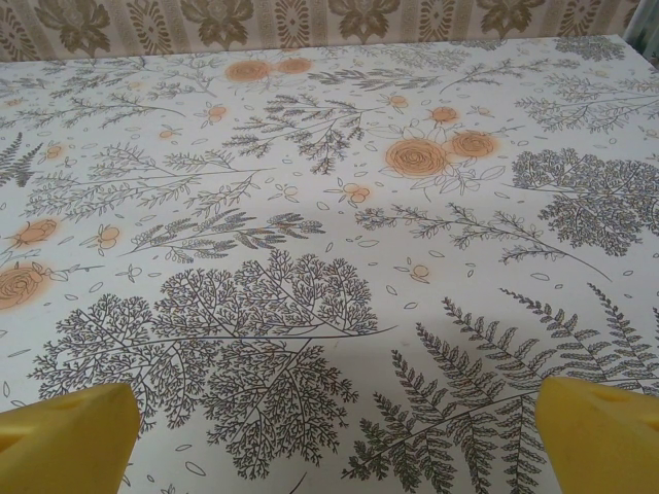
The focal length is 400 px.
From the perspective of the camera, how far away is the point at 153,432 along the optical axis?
15.8 cm

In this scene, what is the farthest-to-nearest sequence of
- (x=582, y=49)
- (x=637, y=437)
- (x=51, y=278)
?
(x=582, y=49) → (x=51, y=278) → (x=637, y=437)

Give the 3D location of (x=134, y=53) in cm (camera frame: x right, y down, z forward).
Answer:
(-19.9, -19.4, 39.9)

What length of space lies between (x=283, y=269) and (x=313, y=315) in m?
0.03

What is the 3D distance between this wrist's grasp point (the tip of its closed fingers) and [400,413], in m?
0.08

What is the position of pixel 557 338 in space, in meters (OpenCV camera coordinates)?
(0.100, 0.041, 0.178)

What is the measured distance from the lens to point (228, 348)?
181 millimetres

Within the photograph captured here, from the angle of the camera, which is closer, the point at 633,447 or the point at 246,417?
the point at 633,447

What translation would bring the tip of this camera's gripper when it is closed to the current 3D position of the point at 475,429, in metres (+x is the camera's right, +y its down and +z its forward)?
(0.054, 0.035, 0.061)

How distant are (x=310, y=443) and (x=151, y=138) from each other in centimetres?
23.8

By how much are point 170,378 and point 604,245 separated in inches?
8.85

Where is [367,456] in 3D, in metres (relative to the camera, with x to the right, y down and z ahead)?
(0.013, 0.079, 0.150)

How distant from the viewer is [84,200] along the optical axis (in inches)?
9.80

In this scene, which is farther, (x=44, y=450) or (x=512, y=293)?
(x=512, y=293)

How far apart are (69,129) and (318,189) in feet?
0.67

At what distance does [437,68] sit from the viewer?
34.1cm

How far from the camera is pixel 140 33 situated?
38.6 centimetres

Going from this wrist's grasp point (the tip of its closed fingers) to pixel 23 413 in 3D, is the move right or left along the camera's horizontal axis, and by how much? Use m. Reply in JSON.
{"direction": "left", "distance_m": 0.060}

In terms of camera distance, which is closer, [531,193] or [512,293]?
[512,293]

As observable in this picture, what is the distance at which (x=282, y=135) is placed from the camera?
0.28 meters

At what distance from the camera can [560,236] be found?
0.707ft

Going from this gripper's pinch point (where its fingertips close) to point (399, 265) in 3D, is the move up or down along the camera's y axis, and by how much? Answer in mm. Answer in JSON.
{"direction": "up", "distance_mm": 26}

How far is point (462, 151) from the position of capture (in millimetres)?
266

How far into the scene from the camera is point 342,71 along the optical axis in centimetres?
34.2

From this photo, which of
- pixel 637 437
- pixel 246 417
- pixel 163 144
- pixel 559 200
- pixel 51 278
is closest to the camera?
pixel 637 437

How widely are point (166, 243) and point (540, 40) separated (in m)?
0.37
